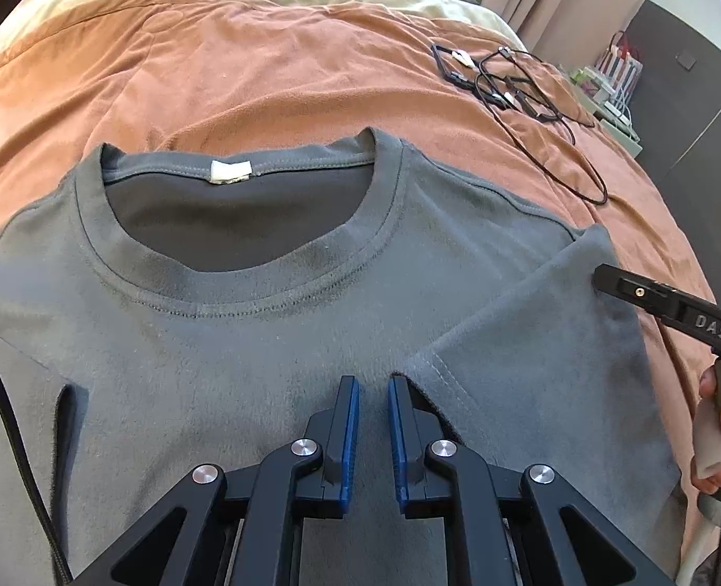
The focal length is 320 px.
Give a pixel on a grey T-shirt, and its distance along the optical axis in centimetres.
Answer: 274,337, 12 centimeters
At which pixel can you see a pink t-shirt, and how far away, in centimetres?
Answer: No pink t-shirt visible
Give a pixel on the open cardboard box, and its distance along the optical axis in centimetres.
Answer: Not in this picture
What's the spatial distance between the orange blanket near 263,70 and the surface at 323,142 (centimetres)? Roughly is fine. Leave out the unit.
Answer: 12
